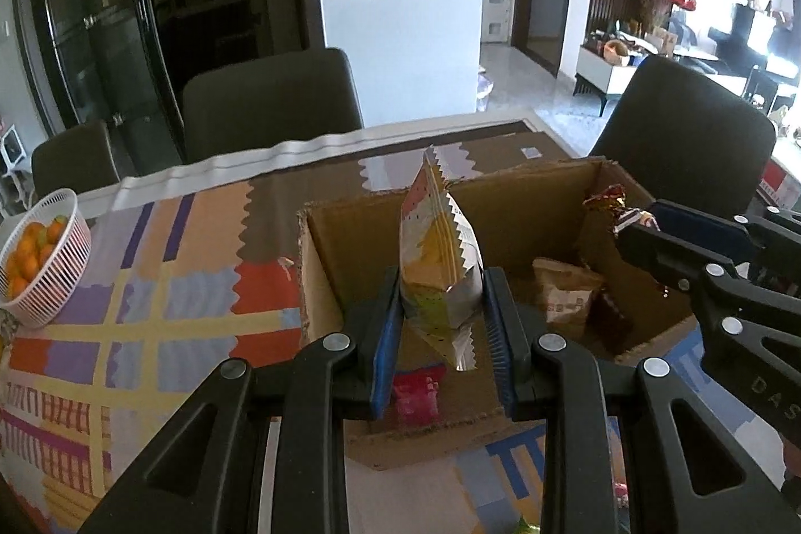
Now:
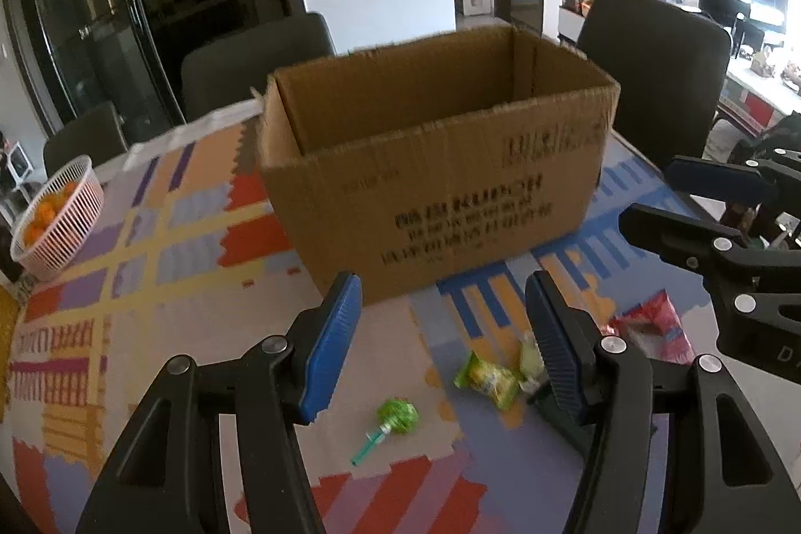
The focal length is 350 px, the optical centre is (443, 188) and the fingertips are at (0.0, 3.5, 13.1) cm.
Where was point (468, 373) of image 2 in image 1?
out of view
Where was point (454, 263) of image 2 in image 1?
[502, 423]
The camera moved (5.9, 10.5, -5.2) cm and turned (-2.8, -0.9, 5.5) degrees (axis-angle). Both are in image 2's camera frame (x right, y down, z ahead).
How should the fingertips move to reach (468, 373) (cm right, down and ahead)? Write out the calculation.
Same point in image 1: out of view, so can't triangulate
Depth by eye: about 20.7 cm
Right of the camera: about 1.7 cm
Down from the camera: about 12.2 cm
Offset = (right, down, depth) - fingertips = (1.7, 12.2, 20.7) - (0.0, 3.5, 13.1) = (1.7, 8.7, 7.6) cm
Between the fingers? no
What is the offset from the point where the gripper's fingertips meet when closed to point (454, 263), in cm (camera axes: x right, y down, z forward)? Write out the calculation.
Same point in image 1: (502, 423)
Lens distortion: too large to triangulate
Depth by eye: about 26.6 cm
Right of the camera = (x - centre x) * depth / focal length = (454 - 443) * 26.6 / 350 = 0.8 cm
Down from the camera = (y - centre y) * depth / focal length = (263 - 188) * 26.6 / 350 = 5.7 cm
Offset = (right, down, depth) - fingertips = (0.8, 5.7, 26.6) - (0.0, 3.5, 13.1) = (0.8, 2.2, 13.5) cm
Between the fingers? no
